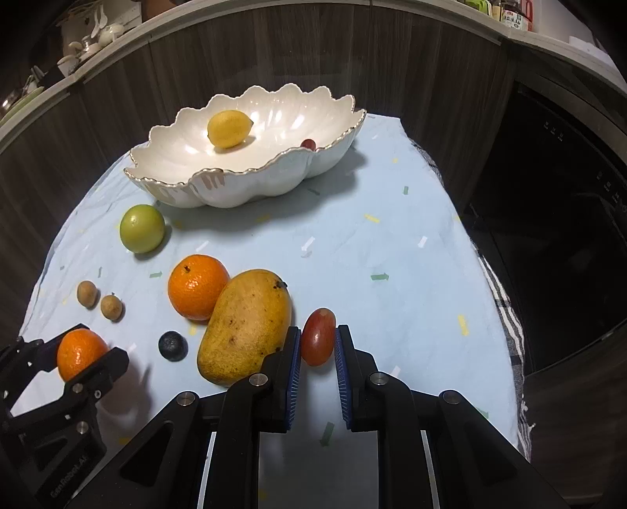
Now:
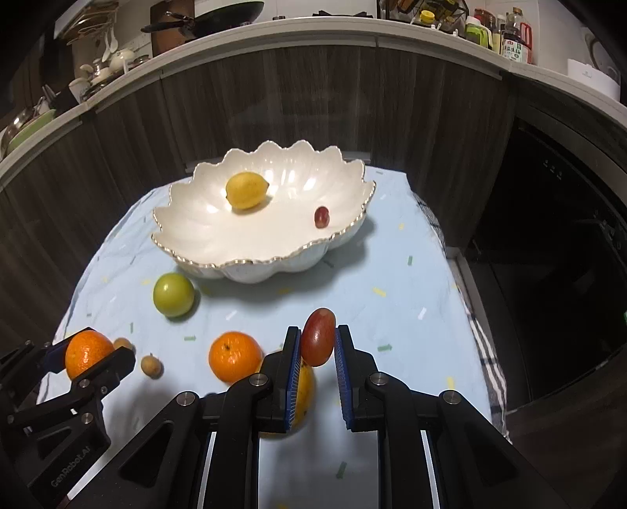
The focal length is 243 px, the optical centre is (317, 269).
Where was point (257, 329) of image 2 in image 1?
[229, 258]
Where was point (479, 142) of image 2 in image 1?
[477, 103]
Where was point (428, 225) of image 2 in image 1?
[425, 162]
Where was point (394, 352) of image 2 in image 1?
[392, 283]
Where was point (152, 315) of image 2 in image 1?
[121, 256]
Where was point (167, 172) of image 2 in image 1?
hidden
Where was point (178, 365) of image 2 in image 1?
[140, 307]
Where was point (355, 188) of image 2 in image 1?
[345, 120]
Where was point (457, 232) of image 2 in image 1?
[453, 196]
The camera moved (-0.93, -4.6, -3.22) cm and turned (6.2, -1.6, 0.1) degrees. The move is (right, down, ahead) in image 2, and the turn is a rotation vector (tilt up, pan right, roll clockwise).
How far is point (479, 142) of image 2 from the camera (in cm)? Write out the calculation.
In image 1: (477, 103)
Lens distortion: too large to triangulate
Depth by eye ≈ 50.8 cm
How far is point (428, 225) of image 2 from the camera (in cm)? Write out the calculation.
In image 1: (425, 162)
Lens distortion: too large to triangulate
Depth by eye ≈ 29.6 cm
